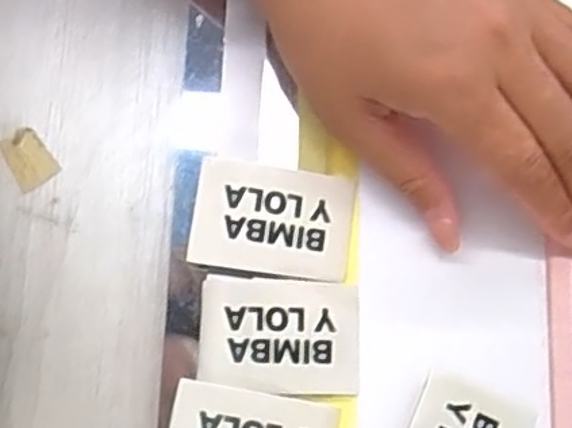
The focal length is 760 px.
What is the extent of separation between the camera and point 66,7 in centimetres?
33.9

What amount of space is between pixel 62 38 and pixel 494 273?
20.6cm

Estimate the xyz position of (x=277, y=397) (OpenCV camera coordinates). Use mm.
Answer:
(-3, 65, 265)

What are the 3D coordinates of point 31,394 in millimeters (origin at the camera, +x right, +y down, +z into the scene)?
(-96, 69, 290)

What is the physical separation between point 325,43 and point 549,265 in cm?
11.7

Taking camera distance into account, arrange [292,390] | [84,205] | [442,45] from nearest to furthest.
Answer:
[442,45]
[292,390]
[84,205]

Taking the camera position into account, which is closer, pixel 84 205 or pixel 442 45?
pixel 442 45

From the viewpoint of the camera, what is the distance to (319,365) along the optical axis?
0.270m

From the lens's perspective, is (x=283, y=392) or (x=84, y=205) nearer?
(x=283, y=392)

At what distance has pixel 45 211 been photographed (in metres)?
0.312

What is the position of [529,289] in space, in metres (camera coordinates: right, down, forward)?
(0.092, 0.029, 0.280)

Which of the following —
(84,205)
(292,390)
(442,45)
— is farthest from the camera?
(84,205)

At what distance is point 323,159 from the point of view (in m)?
0.292

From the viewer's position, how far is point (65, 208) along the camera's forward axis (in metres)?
0.311

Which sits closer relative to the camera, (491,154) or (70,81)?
(491,154)

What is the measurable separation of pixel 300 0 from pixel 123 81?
0.098 metres

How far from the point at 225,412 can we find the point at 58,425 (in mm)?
69

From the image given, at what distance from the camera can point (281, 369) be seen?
0.880 ft

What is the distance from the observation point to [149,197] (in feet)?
1.024

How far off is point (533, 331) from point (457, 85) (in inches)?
3.84

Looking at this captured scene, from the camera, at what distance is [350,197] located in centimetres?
28.8

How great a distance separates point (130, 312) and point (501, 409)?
0.476 feet

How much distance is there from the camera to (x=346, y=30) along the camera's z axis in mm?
257
